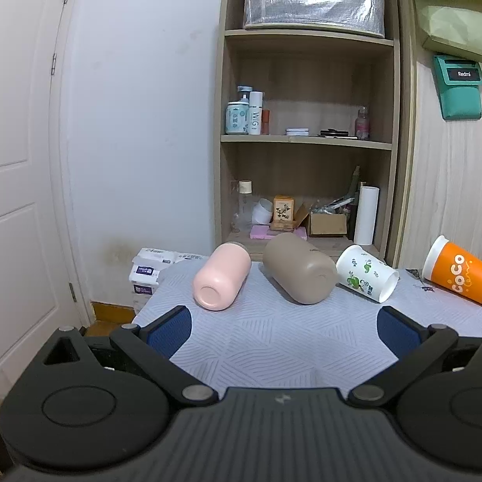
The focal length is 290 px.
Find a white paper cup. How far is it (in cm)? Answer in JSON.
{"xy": [362, 271], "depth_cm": 41.4}
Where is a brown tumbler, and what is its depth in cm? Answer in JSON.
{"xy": [304, 271], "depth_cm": 37.9}
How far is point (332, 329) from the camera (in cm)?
35.5
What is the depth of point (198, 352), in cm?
30.0
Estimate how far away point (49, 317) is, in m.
1.003
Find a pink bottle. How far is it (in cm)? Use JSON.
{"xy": [218, 283], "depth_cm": 36.1}
